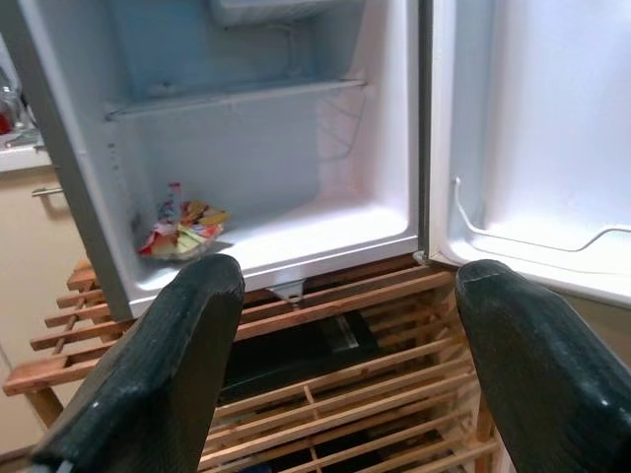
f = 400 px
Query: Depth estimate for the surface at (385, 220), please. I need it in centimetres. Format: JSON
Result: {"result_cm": 56.8}
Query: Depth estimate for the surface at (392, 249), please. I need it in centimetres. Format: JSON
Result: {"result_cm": 53.4}
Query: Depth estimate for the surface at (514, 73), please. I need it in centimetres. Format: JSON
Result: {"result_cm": 36.4}
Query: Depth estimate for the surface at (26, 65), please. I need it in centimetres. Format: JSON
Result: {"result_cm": 34.7}
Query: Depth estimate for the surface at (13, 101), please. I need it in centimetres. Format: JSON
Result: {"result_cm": 84.9}
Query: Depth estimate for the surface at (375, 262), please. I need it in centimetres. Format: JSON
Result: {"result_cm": 54.3}
